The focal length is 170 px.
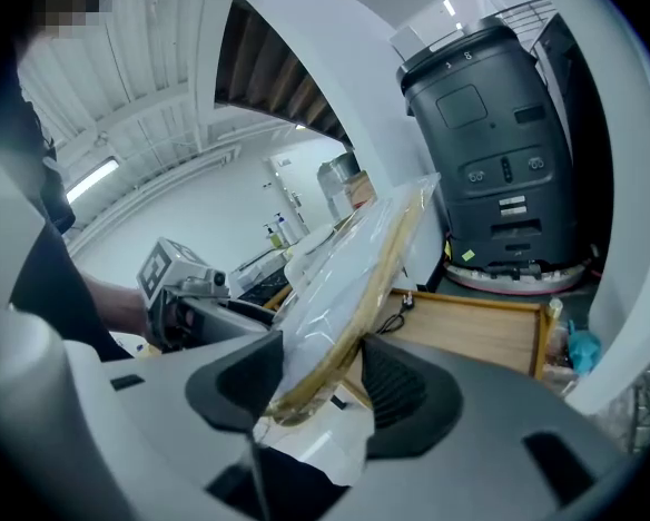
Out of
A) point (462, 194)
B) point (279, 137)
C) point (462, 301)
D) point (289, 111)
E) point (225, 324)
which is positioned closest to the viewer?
point (225, 324)

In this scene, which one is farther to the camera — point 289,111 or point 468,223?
point 289,111

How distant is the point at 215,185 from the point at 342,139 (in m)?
2.369

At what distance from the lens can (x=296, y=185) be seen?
332.2 cm

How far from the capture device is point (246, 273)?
64.0 centimetres

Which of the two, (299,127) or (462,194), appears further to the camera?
(299,127)

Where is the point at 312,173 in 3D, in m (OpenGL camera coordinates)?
(-0.287, 1.934, -3.464)

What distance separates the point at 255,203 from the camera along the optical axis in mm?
2974

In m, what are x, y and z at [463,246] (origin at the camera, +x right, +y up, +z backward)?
(0.635, 0.060, -0.643)

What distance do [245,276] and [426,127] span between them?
0.947 m

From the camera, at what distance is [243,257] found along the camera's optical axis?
290.1cm

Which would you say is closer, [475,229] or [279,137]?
[475,229]

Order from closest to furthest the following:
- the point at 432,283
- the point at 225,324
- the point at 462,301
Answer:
the point at 225,324 → the point at 462,301 → the point at 432,283

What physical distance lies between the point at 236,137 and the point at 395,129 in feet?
8.723

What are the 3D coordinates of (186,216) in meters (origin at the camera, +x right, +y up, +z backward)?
(-2.413, 0.750, -2.401)

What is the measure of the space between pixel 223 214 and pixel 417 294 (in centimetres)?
322.7

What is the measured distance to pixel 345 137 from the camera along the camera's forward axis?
7.647 feet

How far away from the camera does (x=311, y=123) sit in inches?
77.85

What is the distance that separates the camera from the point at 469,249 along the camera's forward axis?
62.4cm

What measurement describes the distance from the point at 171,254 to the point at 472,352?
0.470m

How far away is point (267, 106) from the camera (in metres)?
1.670

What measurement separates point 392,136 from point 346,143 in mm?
2240

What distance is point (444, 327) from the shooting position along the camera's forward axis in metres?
0.297
